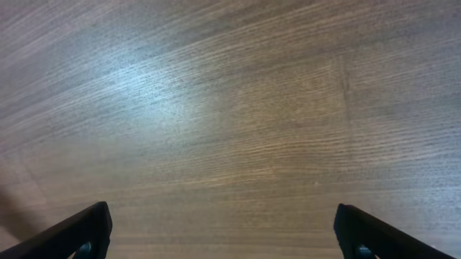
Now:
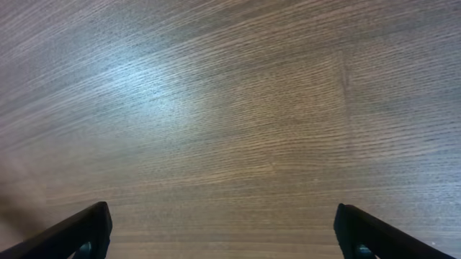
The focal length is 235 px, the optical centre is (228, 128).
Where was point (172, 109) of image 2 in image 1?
[173, 113]
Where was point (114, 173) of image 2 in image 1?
[115, 176]
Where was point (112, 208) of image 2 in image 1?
[112, 209]
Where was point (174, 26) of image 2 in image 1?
[176, 30]
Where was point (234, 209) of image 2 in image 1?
[234, 212]
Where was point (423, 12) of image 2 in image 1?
[422, 18]
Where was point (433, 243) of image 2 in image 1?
[433, 246]
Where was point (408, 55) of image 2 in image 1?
[408, 60]
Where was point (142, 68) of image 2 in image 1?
[143, 72]
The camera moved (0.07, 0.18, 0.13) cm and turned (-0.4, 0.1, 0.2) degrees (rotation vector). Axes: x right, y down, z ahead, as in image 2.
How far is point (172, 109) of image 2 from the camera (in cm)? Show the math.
Same point in image 1: (173, 113)
Lens distortion: small
Without the rotation = (173, 113) rotated by (0.4, -0.1, -0.2) degrees = (172, 112)
Shift in y = 112 - 109 = 3 px, too small to triangulate
Estimated depth: about 24.8 cm
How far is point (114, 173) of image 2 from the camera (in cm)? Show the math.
Same point in image 1: (115, 176)
Lens distortion: small
Without the rotation = (115, 176) rotated by (0.4, -0.1, -0.2) degrees = (115, 175)
Shift in y = 175 - 173 = 2 px, too small to triangulate
Estimated depth: about 30.3 cm
